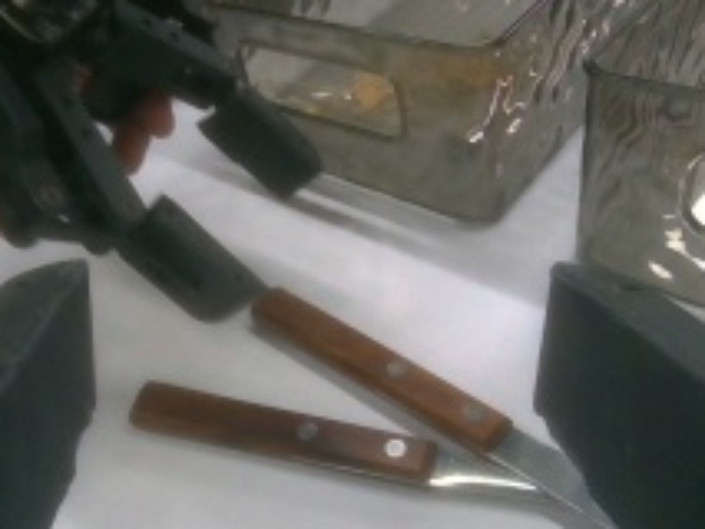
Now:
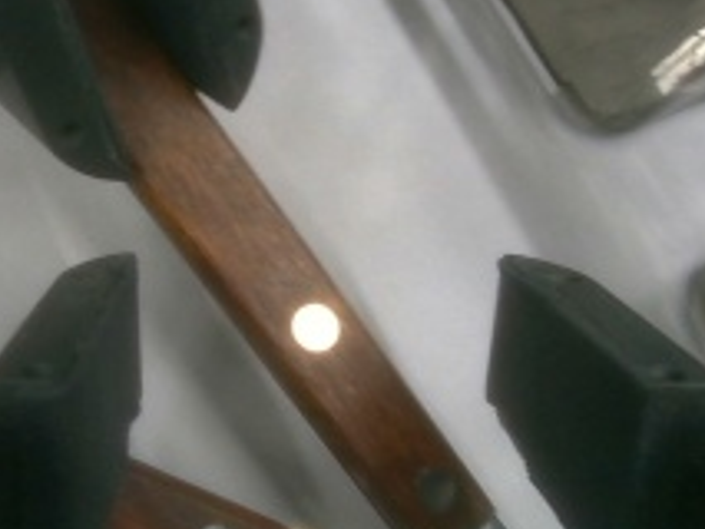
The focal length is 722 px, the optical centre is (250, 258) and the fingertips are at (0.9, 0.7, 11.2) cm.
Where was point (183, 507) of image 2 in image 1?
[372, 440]
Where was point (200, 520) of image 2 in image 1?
[385, 439]
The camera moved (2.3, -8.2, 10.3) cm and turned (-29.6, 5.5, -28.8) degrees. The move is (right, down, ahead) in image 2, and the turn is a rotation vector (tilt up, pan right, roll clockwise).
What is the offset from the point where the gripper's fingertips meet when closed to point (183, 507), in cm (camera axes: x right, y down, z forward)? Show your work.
Same point in image 1: (372, 440)
Lens distortion: small
Corrected for the turn = (372, 440) rotated by (29.6, -5.5, 28.8) degrees = (294, 93)
Shift in y = 93 − 507 = -414 px
Pixels from centre = 93 − 258 = -165 px
Depth = (focal length × move down − pixels from centre × move ahead) / shift = (722 × (-8.2) − (-165) × 10.3) / (-414) = (-5920.4 − (-1699.5)) / (-414) = -4220.9 / (-414) = 10.2 cm
Right of the camera = (x − centre x) × depth / focal length = (183 − 250) × 10.2 / 722 = -0.9 cm
Down from the camera = (y − centre y) × depth / focal length = (507 − 258) × 10.2 / 722 = 3.5 cm
From the fingertips = (right, down, depth) − fingertips = (-0.9, 3.5, 10.2) − (0.9, 0.7, 11.2) = (-1.8, 2.8, -1.0) cm
If I closed now, would that point be between the fingertips? no
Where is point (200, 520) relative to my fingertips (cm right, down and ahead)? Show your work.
Same point in image 1: (385, 439)
Lens distortion: small
Corrected for the turn = (385, 439) rotated by (29.6, -5.5, 28.8) degrees = (306, 98)
Shift in y = 98 − 520 = -422 px
Pixels from centre = 98 − 258 = -160 px
Depth = (focal length × move down − pixels from centre × move ahead) / shift = (722 × (-8.2) − (-160) × 10.3) / (-422) = (-5920.4 − (-1648)) / (-422) = -4272.4 / (-422) = 10.1 cm
Right of the camera = (x − centre x) × depth / focal length = (200 − 250) × 10.1 / 722 = -0.7 cm
Down from the camera = (y − centre y) × depth / focal length = (520 − 258) × 10.1 / 722 = 3.7 cm
From the fingertips = (right, down, depth) − fingertips = (-0.7, 3.7, 10.1) − (0.9, 0.7, 11.2) = (-1.6, 3.0, -1.1) cm
If I closed now, would that point be between the fingertips? no
